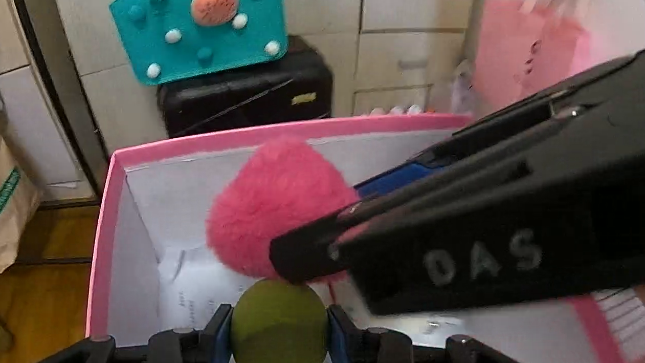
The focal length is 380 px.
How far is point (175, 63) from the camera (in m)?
0.653
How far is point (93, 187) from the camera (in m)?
0.799
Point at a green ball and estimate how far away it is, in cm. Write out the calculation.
Position in the image: (279, 342)
Edges: (230, 330), (327, 337)
Apparent size = √((327 - 230)² + (337 - 330)²) = 97 px
Actual size ≈ 3.4 cm
Distance from the camera = focal length · actual size / apparent size = 380 · 3.4 / 97 = 13.3 cm
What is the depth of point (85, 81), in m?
0.804
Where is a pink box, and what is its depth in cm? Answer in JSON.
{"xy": [103, 234], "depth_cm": 15.1}
